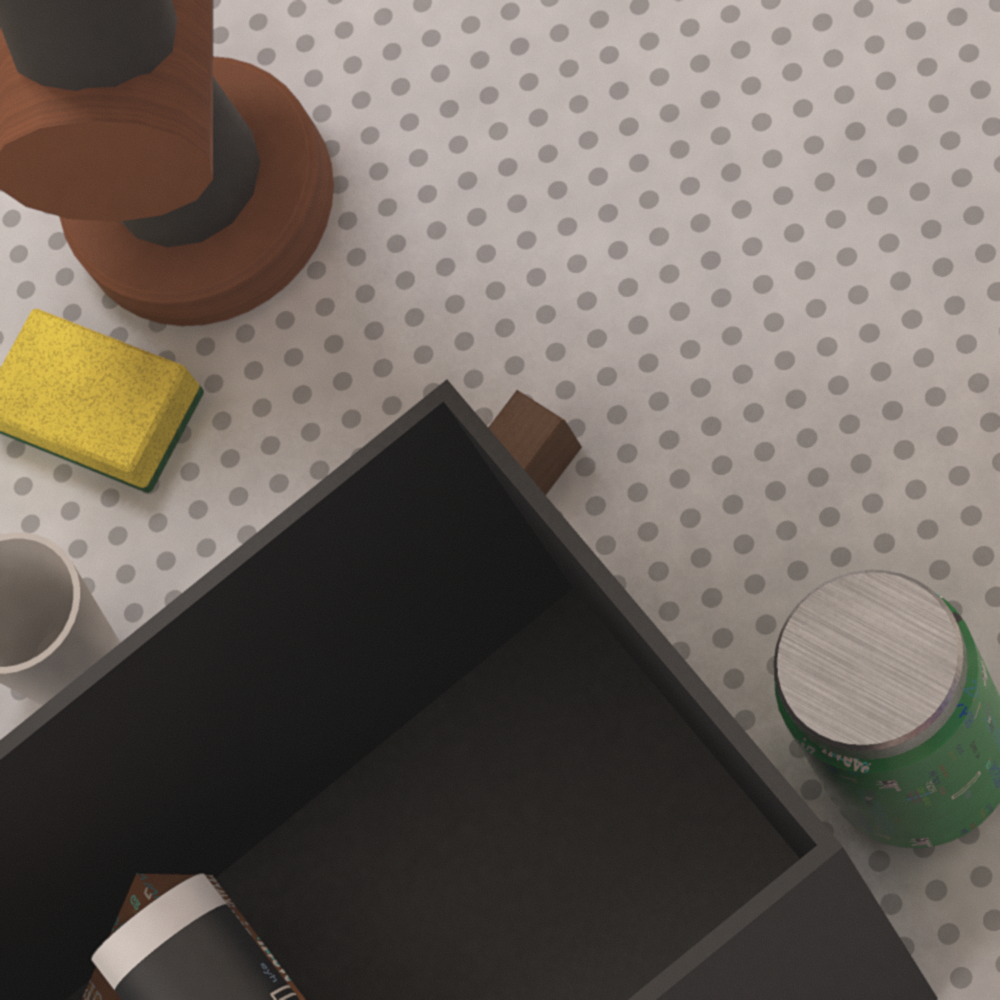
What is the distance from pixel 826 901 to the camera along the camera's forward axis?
161.6 centimetres

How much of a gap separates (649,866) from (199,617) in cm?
25.3

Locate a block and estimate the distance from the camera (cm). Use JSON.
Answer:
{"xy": [536, 439], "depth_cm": 188.8}

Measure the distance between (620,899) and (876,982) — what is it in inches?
6.01

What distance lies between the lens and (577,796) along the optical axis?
1854 millimetres

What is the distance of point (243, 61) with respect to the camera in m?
2.004

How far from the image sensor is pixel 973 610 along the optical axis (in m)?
1.842

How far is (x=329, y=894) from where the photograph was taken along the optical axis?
6.126ft

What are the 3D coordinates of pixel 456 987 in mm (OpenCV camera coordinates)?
(-19, 212, 1836)

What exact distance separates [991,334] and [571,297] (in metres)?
0.197

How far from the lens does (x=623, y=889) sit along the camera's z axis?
1.833 metres

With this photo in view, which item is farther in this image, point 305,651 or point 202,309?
point 202,309

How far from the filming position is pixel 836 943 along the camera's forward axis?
1657 millimetres

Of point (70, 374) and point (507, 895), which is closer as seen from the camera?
point (507, 895)

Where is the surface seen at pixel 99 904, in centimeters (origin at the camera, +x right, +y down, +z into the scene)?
(-17.4, 17.5, 183.4)

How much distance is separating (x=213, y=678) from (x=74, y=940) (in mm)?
166

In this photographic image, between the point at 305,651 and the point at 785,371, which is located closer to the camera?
the point at 305,651

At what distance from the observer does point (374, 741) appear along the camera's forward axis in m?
1.882

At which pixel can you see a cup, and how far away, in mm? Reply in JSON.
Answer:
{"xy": [43, 616], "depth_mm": 1938}
